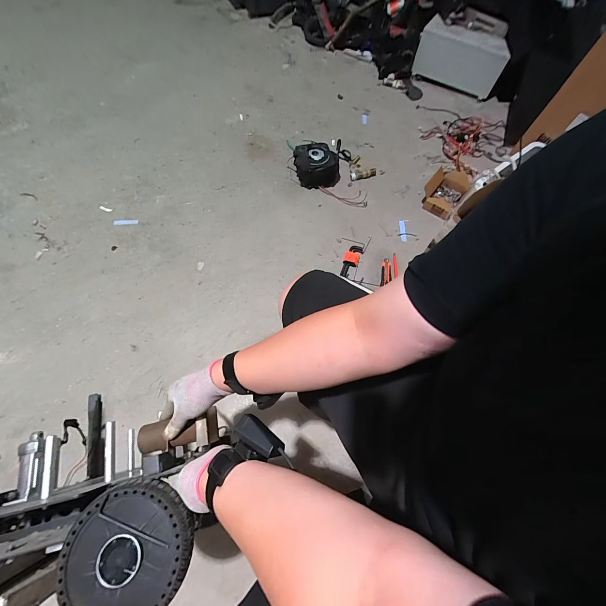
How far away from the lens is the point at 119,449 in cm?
76.9

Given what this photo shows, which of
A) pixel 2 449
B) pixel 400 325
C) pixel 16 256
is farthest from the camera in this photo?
pixel 16 256

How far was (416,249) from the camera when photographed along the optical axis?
3.519 feet

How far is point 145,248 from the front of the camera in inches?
40.95

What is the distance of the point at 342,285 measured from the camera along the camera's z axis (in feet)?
1.53

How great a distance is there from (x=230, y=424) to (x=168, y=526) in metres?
0.44

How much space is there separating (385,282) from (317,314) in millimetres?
675

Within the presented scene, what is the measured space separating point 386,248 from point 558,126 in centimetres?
70.6

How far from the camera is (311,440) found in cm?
80.6

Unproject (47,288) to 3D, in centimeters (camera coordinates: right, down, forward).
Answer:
(-87.4, -5.1, 95.4)

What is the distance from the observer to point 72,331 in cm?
91.1

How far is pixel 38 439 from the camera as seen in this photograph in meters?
0.58

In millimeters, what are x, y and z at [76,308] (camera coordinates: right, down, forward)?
(-758, 17, 934)

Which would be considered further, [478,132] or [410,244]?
[478,132]

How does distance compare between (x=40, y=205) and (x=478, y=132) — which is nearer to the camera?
(x=40, y=205)

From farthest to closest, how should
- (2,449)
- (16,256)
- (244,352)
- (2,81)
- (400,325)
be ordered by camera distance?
(2,81)
(16,256)
(2,449)
(244,352)
(400,325)

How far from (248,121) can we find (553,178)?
4.411 feet

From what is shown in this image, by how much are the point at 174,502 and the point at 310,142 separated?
1.19 meters

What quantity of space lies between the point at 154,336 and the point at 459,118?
5.411ft

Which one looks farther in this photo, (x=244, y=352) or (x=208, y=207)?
(x=208, y=207)

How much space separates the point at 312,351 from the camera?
0.37 metres

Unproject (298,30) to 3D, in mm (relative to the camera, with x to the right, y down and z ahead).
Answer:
(-20, -1354, 1384)

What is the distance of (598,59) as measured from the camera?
82.8 cm
